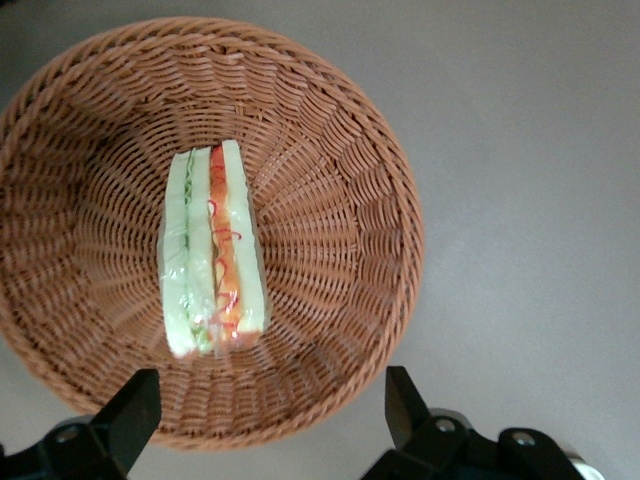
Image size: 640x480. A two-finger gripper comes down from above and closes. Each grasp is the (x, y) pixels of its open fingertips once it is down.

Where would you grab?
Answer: [[155, 293], [274, 253]]

